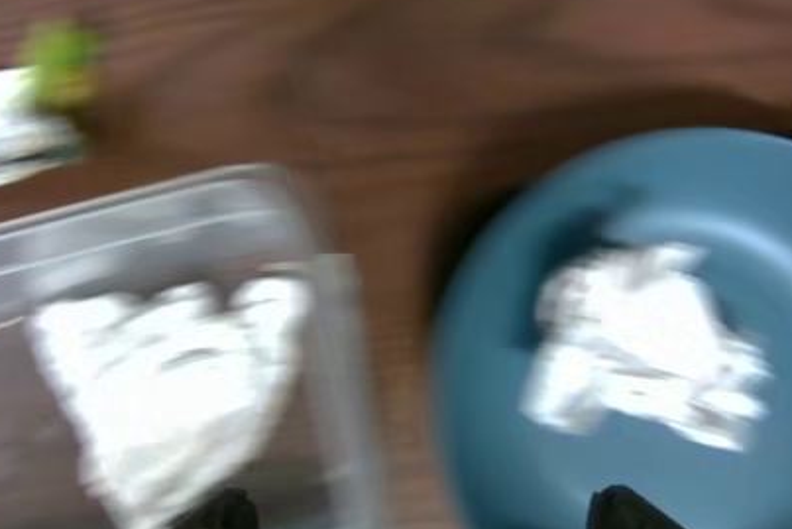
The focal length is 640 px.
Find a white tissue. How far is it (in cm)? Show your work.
Position in the image: (641, 358)
Opposite edges: (643, 418), (661, 244)
Size in the image = sqrt((661 - 643)**2 + (418 - 244)**2) = 175 px
Actual size ~ 7.2 cm
Depth = focal length * actual size / size in the image = 640 * 7.2 / 175 = 26.3 cm
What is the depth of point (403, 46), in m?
0.296
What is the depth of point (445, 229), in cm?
28.9
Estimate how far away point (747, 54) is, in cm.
28.4
